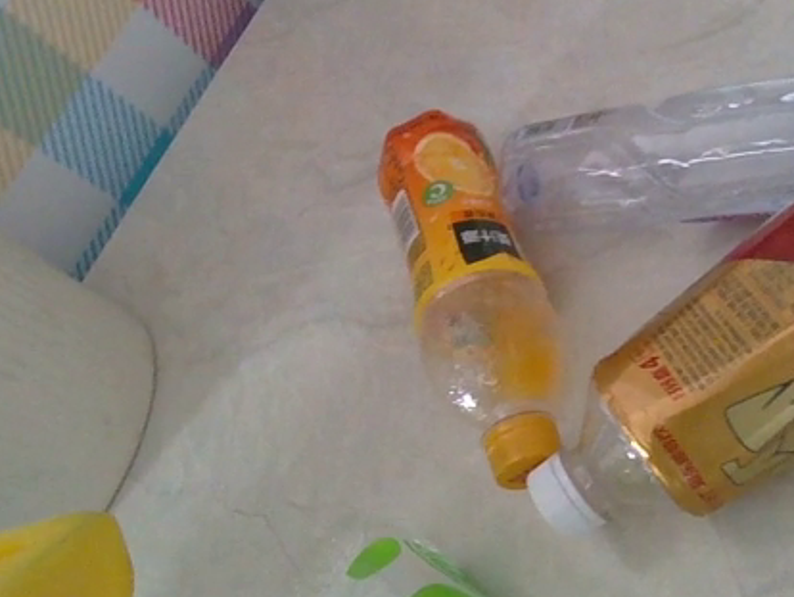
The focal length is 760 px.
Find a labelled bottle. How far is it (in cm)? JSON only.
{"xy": [484, 317], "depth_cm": 32.3}
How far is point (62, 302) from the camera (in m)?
0.48
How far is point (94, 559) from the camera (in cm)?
8.7
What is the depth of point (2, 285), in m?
0.45
